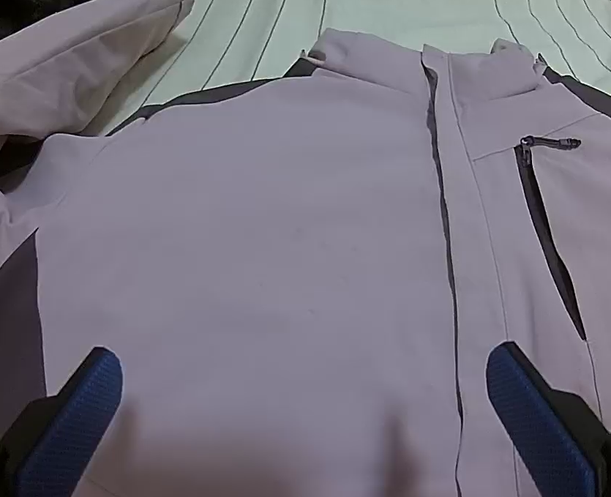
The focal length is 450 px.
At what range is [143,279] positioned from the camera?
187 mm

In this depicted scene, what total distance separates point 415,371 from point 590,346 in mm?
90

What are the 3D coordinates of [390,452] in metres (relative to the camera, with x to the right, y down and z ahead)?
(0.032, 0.079, 0.159)

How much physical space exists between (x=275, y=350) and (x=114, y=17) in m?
0.303

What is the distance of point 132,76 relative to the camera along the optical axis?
438mm

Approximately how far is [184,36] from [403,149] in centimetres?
36.8

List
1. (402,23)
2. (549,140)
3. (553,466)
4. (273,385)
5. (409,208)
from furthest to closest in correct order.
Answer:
(402,23) → (549,140) → (409,208) → (273,385) → (553,466)

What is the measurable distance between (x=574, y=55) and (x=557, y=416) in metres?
0.517

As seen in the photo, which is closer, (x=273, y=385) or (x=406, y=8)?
(x=273, y=385)

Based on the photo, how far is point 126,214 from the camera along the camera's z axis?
0.203 metres

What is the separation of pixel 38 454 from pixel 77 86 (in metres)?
0.301

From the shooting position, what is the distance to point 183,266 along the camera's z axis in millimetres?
193

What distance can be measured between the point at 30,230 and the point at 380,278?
172 millimetres

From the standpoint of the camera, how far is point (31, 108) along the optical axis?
24.2 centimetres

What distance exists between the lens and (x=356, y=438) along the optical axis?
0.160 meters

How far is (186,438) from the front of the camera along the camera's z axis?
0.154 m

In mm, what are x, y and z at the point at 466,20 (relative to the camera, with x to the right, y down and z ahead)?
(202, -280, 484)

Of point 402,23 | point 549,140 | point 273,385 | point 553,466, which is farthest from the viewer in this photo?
point 402,23

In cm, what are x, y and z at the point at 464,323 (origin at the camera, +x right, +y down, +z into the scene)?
(7.3, 3.5, 19.6)

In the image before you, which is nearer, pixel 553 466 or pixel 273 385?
pixel 553 466

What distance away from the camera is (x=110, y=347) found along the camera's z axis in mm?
173

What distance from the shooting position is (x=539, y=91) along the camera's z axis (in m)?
0.296

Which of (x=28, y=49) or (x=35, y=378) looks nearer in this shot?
(x=35, y=378)
